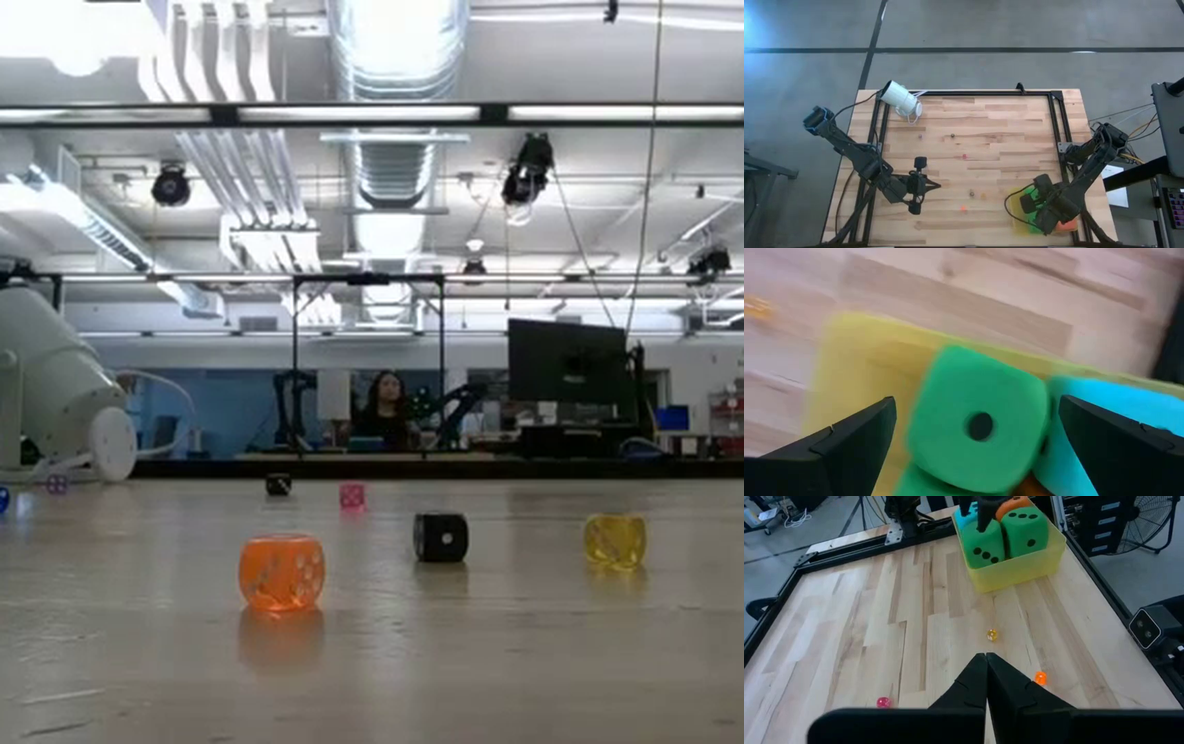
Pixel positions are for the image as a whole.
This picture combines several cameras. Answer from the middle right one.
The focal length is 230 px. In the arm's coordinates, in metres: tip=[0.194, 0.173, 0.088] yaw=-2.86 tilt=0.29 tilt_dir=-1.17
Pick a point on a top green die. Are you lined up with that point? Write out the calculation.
Top green die: at (977, 421)
Where the gripper would land: (982, 400)
Offset right in the picture: about -0.003 m
Offset up in the picture: about -0.013 m
Picture right, in the arm's axes = (cos(yaw), sin(yaw)) = (cos(-2.86), sin(-2.86)) = (-0.961, -0.278)
Picture up, in the arm's axes = (-sin(yaw), cos(yaw)) = (0.278, -0.961)
Move = offset right * picture right + offset up * picture up = -0.003 * (-0.961, -0.278) + (-0.013) * (0.278, -0.961) = (-0.001, 0.013) m
Goal = tip + move = (0.194, 0.173) + (-0.001, 0.013) = (0.193, 0.186) m
Length of the move = sqrt((-0.001)^2 + 0.013^2) = 0.013 m
Lined up (within 0.02 m)? 0.013 < 0.02, so yes
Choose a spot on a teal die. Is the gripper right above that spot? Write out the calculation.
Teal die: at (1119, 398)
Where the gripper would land: (982, 400)
Offset right in the picture: about 0.082 m
Offset up in the picture: about 0.000 m
Picture right, in the arm's axes = (cos(yaw), sin(yaw)) = (cos(-2.86), sin(-2.86)) = (-0.961, -0.278)
Picture up, in the arm's axes = (-sin(yaw), cos(yaw)) = (0.278, -0.961)
Move = offset right * picture right + offset up * picture up = 0.082 * (-0.961, -0.278) + 0.000 * (0.278, -0.961) = (-0.079, -0.023) m
Goal = tip + move = (0.194, 0.173) + (-0.079, -0.023) = (0.115, 0.150) m
Length of the move = sqrt((-0.079)^2 + (-0.023)^2) = 0.082 m
Lined up (within 0.02 m)? 0.082 >= 0.02, so no
